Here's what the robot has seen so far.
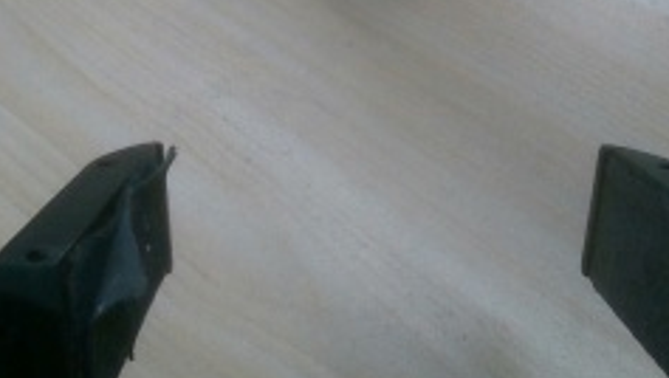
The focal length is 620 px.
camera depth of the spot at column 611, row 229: 9.3cm.
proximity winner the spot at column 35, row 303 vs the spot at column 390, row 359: The spot at column 35, row 303.
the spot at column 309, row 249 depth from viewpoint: 14.4cm.
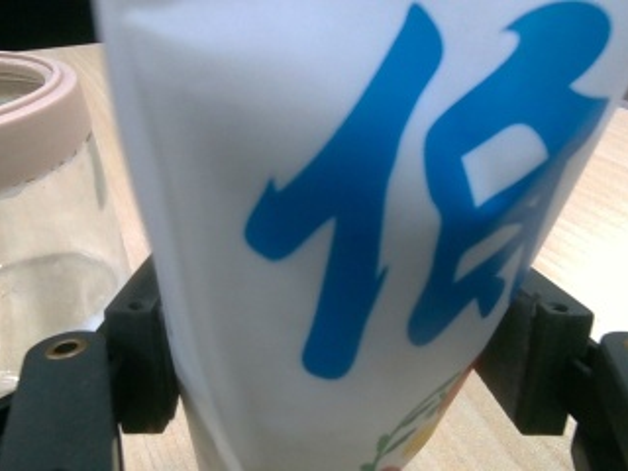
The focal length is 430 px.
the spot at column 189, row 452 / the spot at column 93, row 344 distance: 8.5cm.
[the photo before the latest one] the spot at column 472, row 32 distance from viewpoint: 17.4cm.
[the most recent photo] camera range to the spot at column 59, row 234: 12.5cm.
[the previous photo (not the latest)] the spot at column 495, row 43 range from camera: 17.2cm.
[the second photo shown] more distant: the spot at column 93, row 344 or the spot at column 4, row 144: The spot at column 4, row 144.
